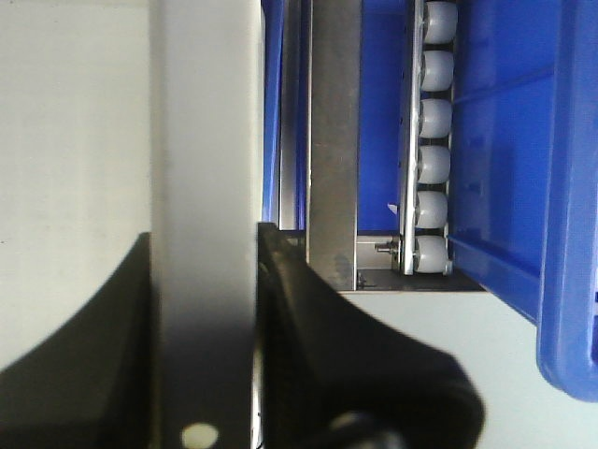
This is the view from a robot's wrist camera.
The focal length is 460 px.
**Question:** Point to a metal rail, then give the depth in inches.
**Answer:** x=334, y=140, 11.9 inches

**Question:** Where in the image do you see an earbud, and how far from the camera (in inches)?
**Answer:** Not in view.

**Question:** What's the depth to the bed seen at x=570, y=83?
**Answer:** Not found.

